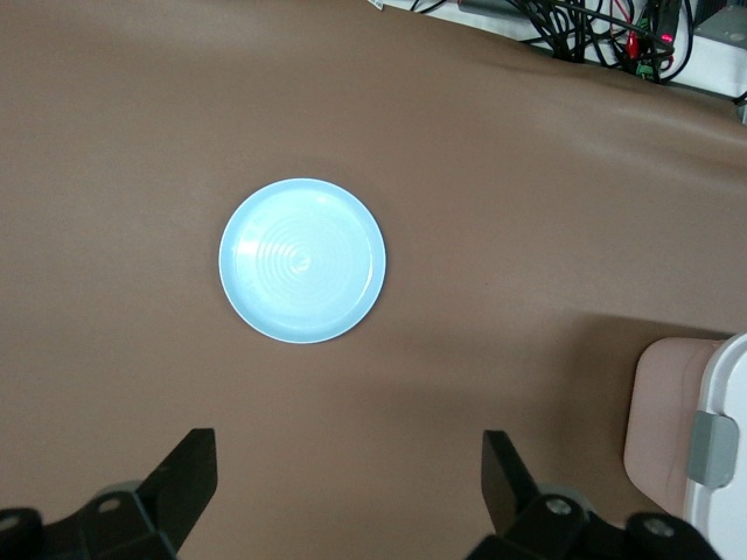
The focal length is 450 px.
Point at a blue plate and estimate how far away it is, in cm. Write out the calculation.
Location: (304, 260)
Endpoints: (220, 260), (385, 260)
Apparent size = 385 - 220 = 165 px
True size ≈ 18.5 cm
Depth = focal length * true size / apparent size = 450 * 18.5 / 165 = 50.5 cm
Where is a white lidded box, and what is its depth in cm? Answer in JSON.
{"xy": [712, 432], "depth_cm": 40.8}
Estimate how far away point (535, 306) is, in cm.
55.4
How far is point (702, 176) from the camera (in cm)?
57.6
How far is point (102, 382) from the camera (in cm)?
50.1
